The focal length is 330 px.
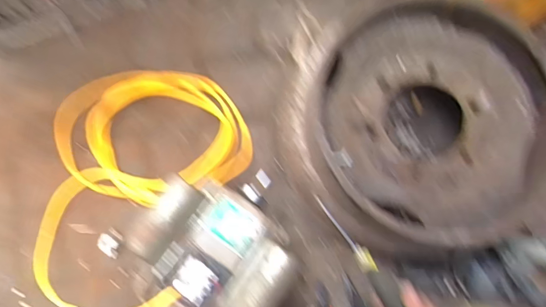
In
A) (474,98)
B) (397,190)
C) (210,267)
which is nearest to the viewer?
(210,267)

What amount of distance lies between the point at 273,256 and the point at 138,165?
13.15 inches

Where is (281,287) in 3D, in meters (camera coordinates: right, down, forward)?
(0.009, 0.170, 0.414)

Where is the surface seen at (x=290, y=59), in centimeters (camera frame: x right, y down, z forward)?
(3.1, -18.3, 66.8)

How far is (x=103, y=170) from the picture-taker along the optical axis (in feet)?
1.91

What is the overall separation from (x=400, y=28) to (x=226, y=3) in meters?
0.34

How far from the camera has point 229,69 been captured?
2.184 feet

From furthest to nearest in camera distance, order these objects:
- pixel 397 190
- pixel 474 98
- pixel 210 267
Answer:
pixel 474 98 → pixel 397 190 → pixel 210 267

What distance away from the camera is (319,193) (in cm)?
54.9

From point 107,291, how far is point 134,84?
380mm

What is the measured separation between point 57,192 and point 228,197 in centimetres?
34.4

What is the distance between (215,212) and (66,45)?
47.7 centimetres

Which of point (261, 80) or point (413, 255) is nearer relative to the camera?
point (413, 255)

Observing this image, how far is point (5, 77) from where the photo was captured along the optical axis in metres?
0.60

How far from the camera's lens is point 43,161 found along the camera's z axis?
1.882ft

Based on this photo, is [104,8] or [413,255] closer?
[413,255]

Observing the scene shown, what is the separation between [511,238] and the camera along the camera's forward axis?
1.893ft

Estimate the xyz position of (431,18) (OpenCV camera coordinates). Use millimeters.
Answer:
(254, -218, 582)

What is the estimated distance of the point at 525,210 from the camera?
545 millimetres

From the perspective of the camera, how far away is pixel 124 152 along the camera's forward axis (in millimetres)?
600

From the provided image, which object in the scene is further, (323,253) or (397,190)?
(323,253)

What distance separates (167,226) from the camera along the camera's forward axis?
0.41 metres

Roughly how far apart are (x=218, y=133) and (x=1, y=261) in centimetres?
45.5
